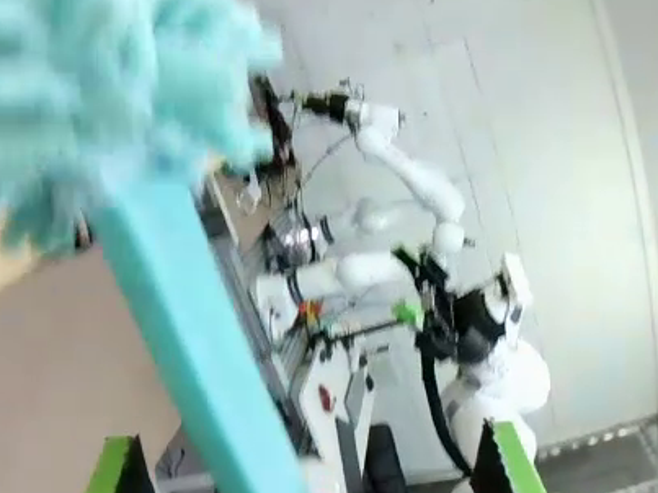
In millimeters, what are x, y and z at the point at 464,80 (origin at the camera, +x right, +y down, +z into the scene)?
(757, -934, 3187)

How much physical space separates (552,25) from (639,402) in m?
2.61

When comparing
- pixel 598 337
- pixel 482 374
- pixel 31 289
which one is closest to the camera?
pixel 31 289

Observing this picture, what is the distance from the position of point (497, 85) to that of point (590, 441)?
2.57m

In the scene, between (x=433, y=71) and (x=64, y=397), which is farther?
(x=433, y=71)

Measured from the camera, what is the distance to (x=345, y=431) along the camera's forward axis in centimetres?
233.4

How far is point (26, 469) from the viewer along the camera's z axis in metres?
0.60

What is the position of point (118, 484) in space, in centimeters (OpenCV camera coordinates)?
(-4.5, 5.0, 11.3)

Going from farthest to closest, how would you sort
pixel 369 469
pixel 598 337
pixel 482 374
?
1. pixel 598 337
2. pixel 369 469
3. pixel 482 374

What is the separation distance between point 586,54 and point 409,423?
2.41 meters

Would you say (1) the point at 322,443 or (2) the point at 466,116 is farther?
(2) the point at 466,116

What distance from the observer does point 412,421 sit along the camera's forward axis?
3.42m

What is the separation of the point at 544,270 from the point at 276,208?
1929 millimetres

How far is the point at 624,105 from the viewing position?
3.12 metres

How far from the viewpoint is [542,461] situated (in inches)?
150.54

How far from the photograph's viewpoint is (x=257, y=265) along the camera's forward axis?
2091 millimetres

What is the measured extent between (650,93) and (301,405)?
2.45 metres

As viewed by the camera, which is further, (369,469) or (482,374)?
(369,469)

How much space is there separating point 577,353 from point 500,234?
1005mm

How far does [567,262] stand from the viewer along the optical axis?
3447 mm

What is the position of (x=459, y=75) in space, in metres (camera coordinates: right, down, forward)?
(0.729, -0.960, 3.182)

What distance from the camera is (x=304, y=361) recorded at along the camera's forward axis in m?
2.27

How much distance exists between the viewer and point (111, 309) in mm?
881
